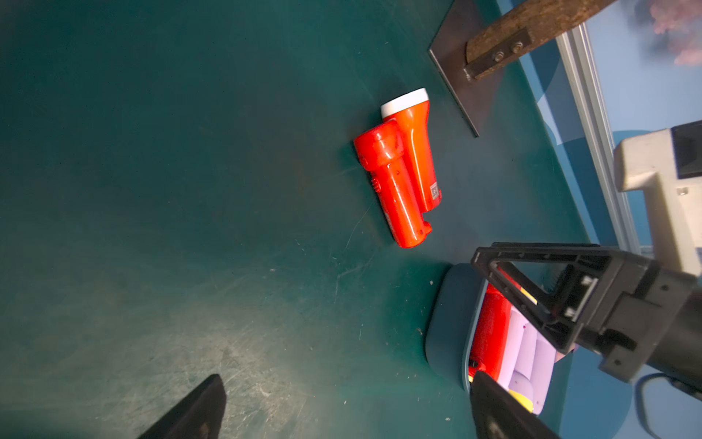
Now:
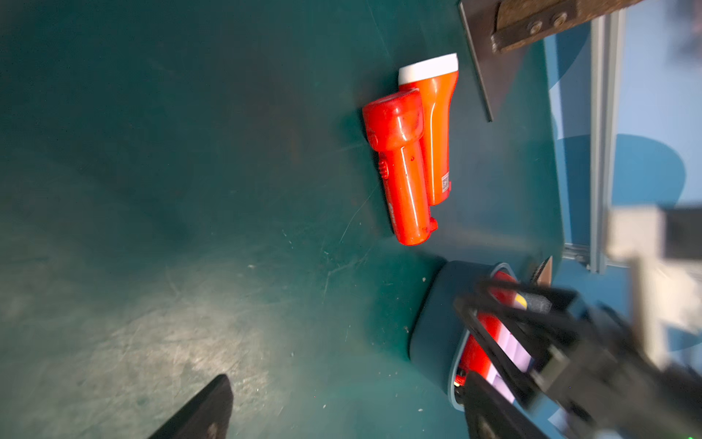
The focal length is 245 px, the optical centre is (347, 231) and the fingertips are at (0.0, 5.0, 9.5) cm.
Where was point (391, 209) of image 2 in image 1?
[388, 217]
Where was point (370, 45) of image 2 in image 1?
[355, 92]
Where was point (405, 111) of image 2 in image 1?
[385, 136]
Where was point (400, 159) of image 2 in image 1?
[388, 174]
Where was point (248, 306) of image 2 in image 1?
[271, 303]
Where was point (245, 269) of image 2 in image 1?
[267, 272]
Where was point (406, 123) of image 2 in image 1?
[388, 145]
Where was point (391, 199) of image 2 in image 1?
[387, 209]
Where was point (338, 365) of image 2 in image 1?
[354, 362]
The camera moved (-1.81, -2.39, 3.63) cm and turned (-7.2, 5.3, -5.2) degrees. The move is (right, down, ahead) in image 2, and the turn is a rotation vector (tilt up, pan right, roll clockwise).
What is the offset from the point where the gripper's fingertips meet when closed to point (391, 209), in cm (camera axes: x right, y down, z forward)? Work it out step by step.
In image 1: (388, 217)
Lens distortion: small
Without the rotation = (388, 217) rotated by (7.2, -5.3, 5.2) degrees = (368, 189)
Disparity in x = 368 - 391 = -23 px
Pixels from centre = 368 - 347 = 21 px
Depth = (focal length · move right - pixels from centre · move ahead) / disparity = (245 · (-1.81) - 21 · 3.63) / (-23) = (-443.45 - 76.23) / (-23) = -519.68 / (-23) = 22.6 cm
Right of the camera = (x - centre x) · depth / focal length = (391 - 347) · 22.6 / 245 = 4.1 cm
Down from the camera = (y - centre y) · depth / focal length = (209 - 231) · 22.6 / 245 = -2.0 cm
From the fingertips = (right, down, depth) - fingertips = (4.1, -2.0, 22.6) - (0.0, 5.0, 9.5) = (4.1, -7.0, 13.1) cm
Would closing now pinch that exact spot? no
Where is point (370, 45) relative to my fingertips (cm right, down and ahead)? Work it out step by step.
In image 1: (355, 92)
Lens distortion: small
Without the rotation = (355, 92) rotated by (7.2, -5.3, 5.2) degrees = (347, 49)
Disparity in x = 347 - 370 = -23 px
Pixels from centre = 347 - 347 = 0 px
Depth = (focal length · move right - pixels from centre · move ahead) / disparity = (245 · (-1.81) - 0 · 3.63) / (-23) = (-443.45 - 0) / (-23) = -443.45 / (-23) = 19.3 cm
Right of the camera ≈ 1.8 cm
Down from the camera ≈ -13.7 cm
From the fingertips = (right, down, depth) - fingertips = (1.8, -13.7, 19.3) - (0.0, 5.0, 9.5) = (1.8, -18.7, 9.8) cm
Would closing now pinch that exact spot? no
